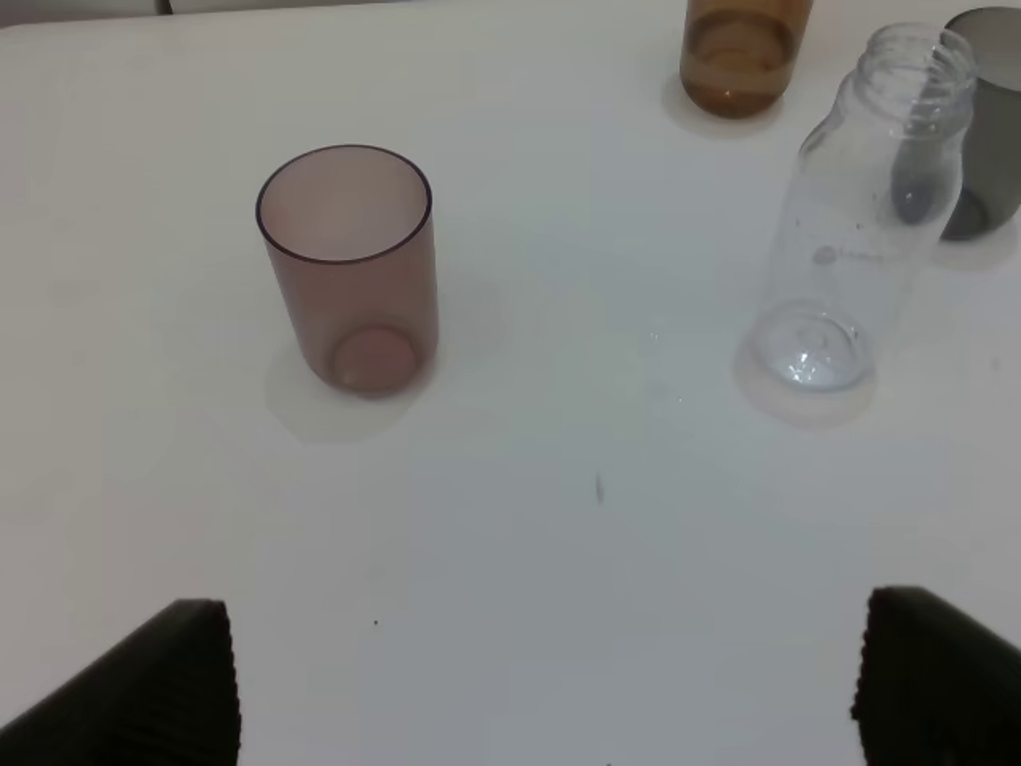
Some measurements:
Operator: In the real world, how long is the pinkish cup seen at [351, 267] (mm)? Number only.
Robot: 114
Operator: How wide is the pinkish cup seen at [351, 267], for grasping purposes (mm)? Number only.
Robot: 66
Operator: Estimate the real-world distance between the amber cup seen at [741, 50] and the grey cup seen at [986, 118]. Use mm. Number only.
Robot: 146
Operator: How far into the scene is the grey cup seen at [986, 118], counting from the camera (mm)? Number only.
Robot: 456
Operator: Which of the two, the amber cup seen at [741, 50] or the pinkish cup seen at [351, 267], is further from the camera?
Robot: amber cup
